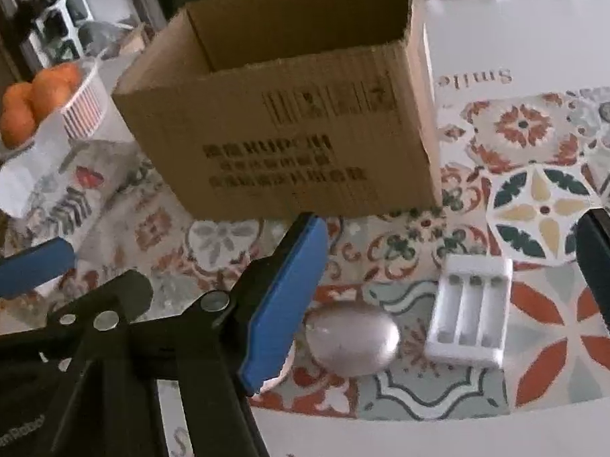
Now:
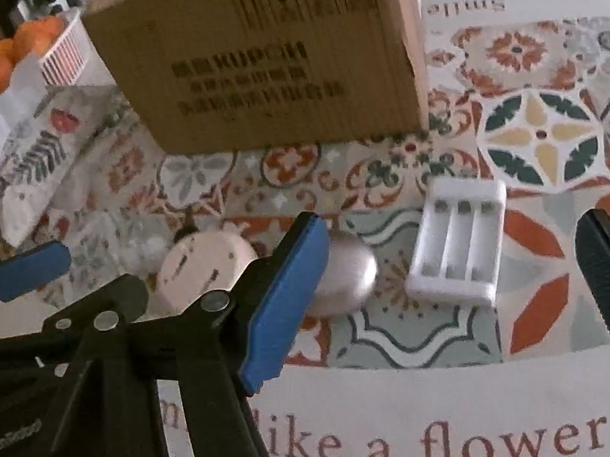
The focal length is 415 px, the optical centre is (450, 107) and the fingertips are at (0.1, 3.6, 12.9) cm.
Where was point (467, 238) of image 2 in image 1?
[478, 308]
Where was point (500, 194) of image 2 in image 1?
[507, 270]
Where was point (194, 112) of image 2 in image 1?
[222, 186]
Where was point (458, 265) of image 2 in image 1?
[470, 332]
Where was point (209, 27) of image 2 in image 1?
[239, 118]
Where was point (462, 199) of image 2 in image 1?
[473, 274]
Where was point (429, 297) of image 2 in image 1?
[445, 360]
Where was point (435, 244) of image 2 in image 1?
[449, 314]
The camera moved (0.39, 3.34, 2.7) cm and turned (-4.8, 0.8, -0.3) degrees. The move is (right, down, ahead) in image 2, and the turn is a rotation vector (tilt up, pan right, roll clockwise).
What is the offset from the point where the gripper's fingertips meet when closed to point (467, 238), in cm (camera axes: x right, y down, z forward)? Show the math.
Match in image 1: (478, 308)
Lens distortion: too large to triangulate
Estimated depth ≈ 22.2 cm
Right of the camera ≈ 0.9 cm
Down from the camera ≈ 7.2 cm
Offset = (right, down, depth) - fingertips = (0.9, 7.2, 22.2) - (0.1, 3.6, 12.9) = (0.8, 3.6, 9.3) cm
Between the fingers? no
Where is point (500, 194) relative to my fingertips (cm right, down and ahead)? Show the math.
Match in image 1: (507, 270)
Lens distortion: too large to triangulate
Estimated depth ≈ 23.0 cm
Right of the camera = (x - centre x) · depth / focal length = (500 - 450) · 23.0 / 415 = 2.8 cm
Down from the camera = (y - centre y) · depth / focal length = (194 - 107) · 23.0 / 415 = 4.8 cm
Offset = (right, down, depth) - fingertips = (2.8, 4.8, 23.0) - (0.1, 3.6, 12.9) = (2.7, 1.2, 10.1) cm
Between the fingers? no
